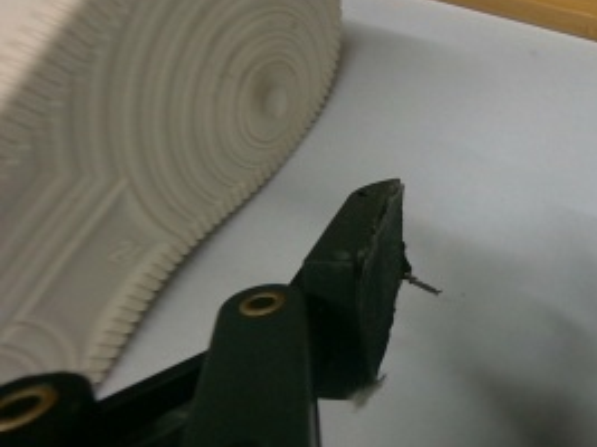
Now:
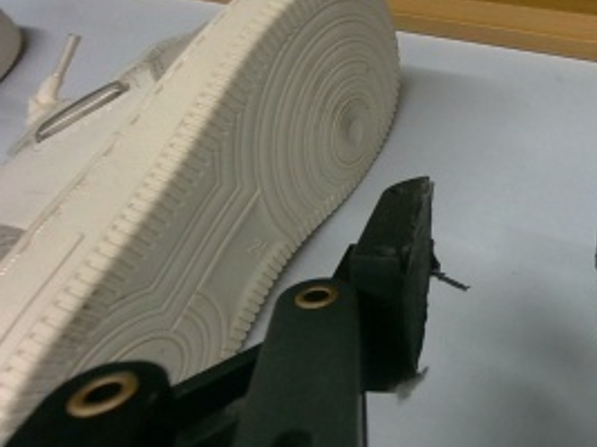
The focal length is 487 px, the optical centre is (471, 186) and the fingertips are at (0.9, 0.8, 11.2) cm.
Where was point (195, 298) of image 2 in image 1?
[15, 329]
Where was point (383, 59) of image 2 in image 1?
[318, 12]
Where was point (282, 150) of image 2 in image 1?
[161, 127]
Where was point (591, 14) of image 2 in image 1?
out of view
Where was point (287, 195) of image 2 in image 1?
[170, 184]
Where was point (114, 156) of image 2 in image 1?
out of view
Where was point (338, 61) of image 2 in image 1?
[250, 10]
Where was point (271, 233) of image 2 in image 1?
[148, 233]
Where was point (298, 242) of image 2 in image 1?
[192, 242]
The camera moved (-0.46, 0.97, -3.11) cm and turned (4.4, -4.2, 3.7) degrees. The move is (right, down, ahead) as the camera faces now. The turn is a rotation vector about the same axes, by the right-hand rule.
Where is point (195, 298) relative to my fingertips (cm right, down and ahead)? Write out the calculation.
In image 1: (15, 329)
Lens distortion: small
Corrected for the turn = (15, 329) rotated by (-4.4, 4.2, -3.7) degrees = (77, 388)
Parallax in x = 77 − 195 = -118 px
Pixels from centre = 77 − 471 = -394 px
Depth = (focal length × move right − pixels from centre × move ahead) / parallax = (487 × (-0.46) − (-394) × (-3.11)) / (-118) = (-224.02 − 1225.34) / (-118) = -1449.36 / (-118) = 12.3 cm
Right of the camera = (x − centre x) × depth / focal length = (195 − 471) × 12.3 / 487 = -7.0 cm
Down from the camera = (y − centre y) × depth / focal length = (298 − 186) × 12.3 / 487 = 2.8 cm
From the fingertips = (right, down, depth) − fingertips = (-7.0, 2.8, 12.3) − (0.9, 0.8, 11.2) = (-7.9, 2.0, 1.1) cm
Is that point where the fingertips would close? no
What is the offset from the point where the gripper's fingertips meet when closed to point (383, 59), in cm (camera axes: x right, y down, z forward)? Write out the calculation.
In image 1: (318, 12)
Lens distortion: small
Corrected for the turn = (318, 12) rotated by (-4.4, 4.2, -3.7) degrees = (350, 65)
Parallax in x = 350 − 383 = -33 px
Pixels from centre = 350 − 471 = -121 px
Depth = (focal length × move right − pixels from centre × move ahead) / parallax = (487 × (-0.46) − (-121) × (-3.11)) / (-33) = (-224.02 − 376.31) / (-33) = -600.33 / (-33) = 18.2 cm
Right of the camera = (x − centre x) × depth / focal length = (383 − 471) × 18.2 / 487 = -3.3 cm
Down from the camera = (y − centre y) × depth / focal length = (59 − 186) × 18.2 / 487 = -4.7 cm
From the fingertips = (right, down, depth) − fingertips = (-3.3, -4.7, 18.2) − (0.9, 0.8, 11.2) = (-4.2, -5.5, 7.0) cm
Is that point where the fingertips would close? no
